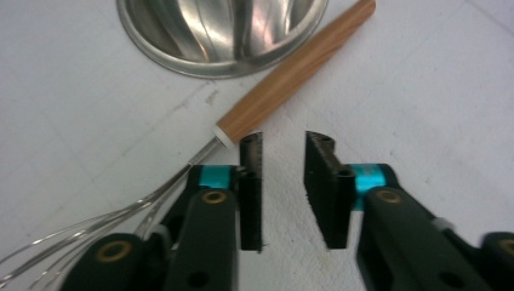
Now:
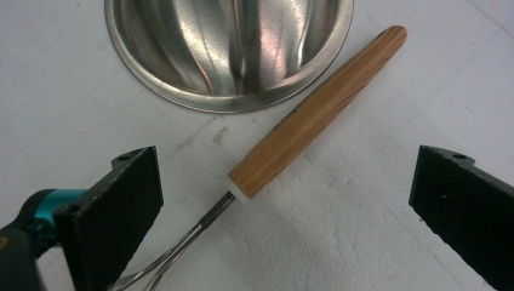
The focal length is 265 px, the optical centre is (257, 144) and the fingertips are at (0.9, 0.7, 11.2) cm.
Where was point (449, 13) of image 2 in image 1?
out of view
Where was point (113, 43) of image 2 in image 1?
[122, 22]
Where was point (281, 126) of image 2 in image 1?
[261, 82]
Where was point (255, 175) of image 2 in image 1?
[238, 119]
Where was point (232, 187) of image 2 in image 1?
[218, 132]
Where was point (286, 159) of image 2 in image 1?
[266, 108]
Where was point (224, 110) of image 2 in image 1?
[216, 75]
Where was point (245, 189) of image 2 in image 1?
[228, 132]
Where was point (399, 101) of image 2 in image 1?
[373, 65]
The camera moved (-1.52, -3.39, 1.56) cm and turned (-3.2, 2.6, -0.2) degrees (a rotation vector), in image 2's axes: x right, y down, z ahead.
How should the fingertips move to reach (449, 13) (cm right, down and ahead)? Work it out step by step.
Match in image 1: out of view, so can't triangulate
Estimated depth: about 15.5 cm
Right of the camera: about 11.4 cm
Down from the camera: about -7.8 cm
Offset = (right, down, depth) - fingertips = (11.4, -7.8, 15.5) - (0.9, 0.7, 11.2) = (10.5, -8.5, 4.3) cm
Between the fingers? no
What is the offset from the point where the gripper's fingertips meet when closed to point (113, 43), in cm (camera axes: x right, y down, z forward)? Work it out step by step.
Match in image 1: (122, 22)
Lens distortion: small
With the camera's turn undone = (122, 22) rotated by (3.2, -2.6, 0.2) degrees = (103, 0)
Parallax in y = 0 - 43 = -43 px
Pixels from centre = 0 - 144 = -144 px
Depth = (focal length * move down - pixels from centre * move ahead) / parallax = (265 * (-3.39) - (-144) * 1.56) / (-43) = (-898.35 - (-224.64)) / (-43) = -673.71 / (-43) = 15.7 cm
Right of the camera = (x - centre x) * depth / focal length = (113 - 257) * 15.7 / 265 = -8.5 cm
Down from the camera = (y - centre y) * depth / focal length = (43 - 144) * 15.7 / 265 = -6.0 cm
Offset = (right, down, depth) - fingertips = (-8.5, -6.0, 15.7) - (0.9, 0.7, 11.2) = (-9.4, -6.7, 4.5) cm
Between the fingers? no
